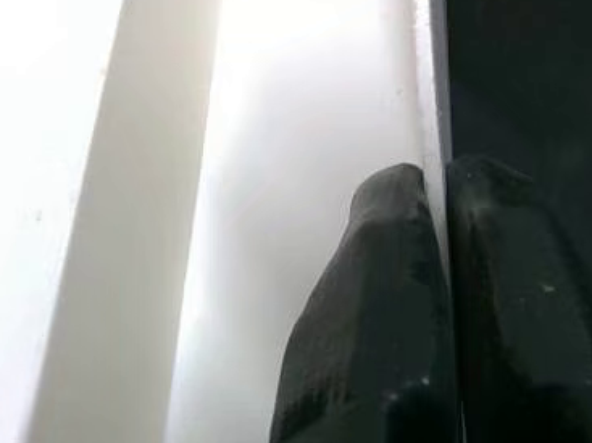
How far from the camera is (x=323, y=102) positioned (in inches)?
5.27

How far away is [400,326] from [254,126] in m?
0.090

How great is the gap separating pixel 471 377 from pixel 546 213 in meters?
0.020

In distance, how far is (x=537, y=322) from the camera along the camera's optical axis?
5.9 centimetres

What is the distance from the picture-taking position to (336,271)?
0.073 metres

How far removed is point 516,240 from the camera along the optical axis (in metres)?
0.065

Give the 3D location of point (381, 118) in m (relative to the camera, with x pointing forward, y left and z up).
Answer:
(0.120, -0.016, 0.020)

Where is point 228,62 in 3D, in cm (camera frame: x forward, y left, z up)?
(15.5, 1.6, 3.9)

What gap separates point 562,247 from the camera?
6.6 centimetres

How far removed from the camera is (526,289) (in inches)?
2.42

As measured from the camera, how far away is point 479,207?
0.071 metres

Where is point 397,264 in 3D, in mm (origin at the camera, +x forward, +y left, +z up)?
(68, -11, -5)

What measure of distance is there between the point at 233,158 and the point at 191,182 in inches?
0.43

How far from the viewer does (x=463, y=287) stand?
0.071 meters

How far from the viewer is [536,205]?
0.235 feet
